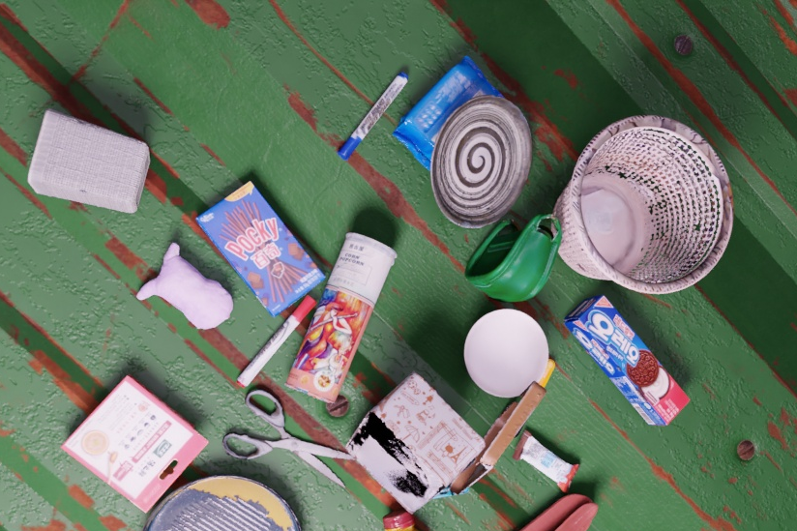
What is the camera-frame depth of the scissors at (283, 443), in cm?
115.2
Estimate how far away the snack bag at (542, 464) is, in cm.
124.9
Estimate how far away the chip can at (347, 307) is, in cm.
114.9
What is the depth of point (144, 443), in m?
1.062
